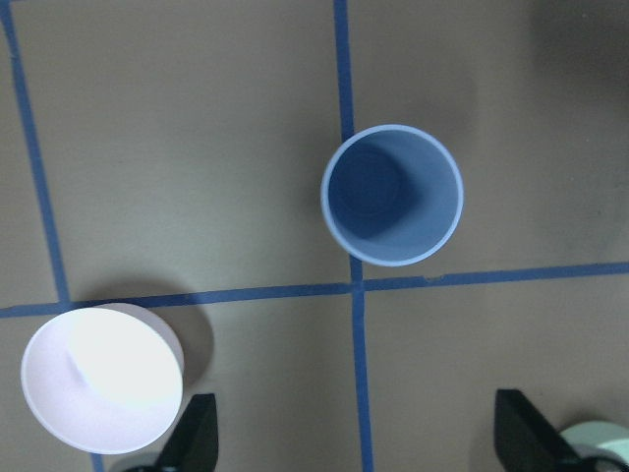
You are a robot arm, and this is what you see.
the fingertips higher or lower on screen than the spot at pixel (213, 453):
Higher.
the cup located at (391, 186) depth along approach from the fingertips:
200 mm.
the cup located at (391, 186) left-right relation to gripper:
Right.
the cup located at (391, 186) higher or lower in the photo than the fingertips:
Higher.
